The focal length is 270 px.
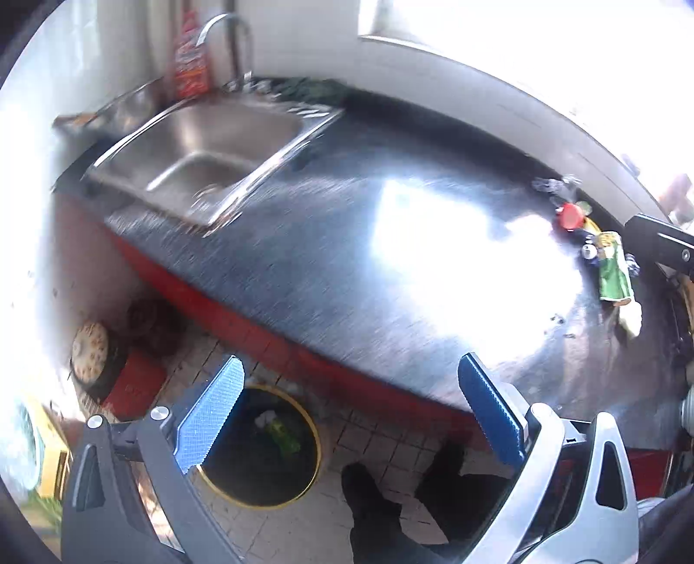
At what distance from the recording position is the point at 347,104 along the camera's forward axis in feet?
1.656

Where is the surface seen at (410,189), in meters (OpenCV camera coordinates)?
(0.087, -0.129, 0.355)

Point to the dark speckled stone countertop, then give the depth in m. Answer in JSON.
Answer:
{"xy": [312, 243], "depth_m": 0.287}

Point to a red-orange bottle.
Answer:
[189,61]

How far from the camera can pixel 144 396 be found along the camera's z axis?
2.354 ft

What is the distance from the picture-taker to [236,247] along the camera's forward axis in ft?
0.901

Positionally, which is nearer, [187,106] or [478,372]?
[478,372]

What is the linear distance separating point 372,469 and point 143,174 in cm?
115.4

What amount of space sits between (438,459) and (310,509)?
0.494m

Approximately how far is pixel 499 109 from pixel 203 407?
0.622m

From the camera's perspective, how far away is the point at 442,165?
40.6cm

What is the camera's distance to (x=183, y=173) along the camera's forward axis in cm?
58.4

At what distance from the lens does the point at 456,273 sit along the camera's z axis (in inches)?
11.23

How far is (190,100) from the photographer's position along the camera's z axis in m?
0.518

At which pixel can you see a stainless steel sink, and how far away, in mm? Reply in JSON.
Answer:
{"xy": [208, 152], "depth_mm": 610}

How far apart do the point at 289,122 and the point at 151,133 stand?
0.383 meters

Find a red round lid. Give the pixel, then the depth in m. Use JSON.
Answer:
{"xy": [571, 215], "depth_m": 0.358}

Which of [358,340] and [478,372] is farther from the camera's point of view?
[358,340]

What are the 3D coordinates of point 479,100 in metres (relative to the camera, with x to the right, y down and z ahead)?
(0.266, -0.369, 0.402)

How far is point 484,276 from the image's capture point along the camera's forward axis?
28.9cm

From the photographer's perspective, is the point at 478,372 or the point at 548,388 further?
the point at 548,388
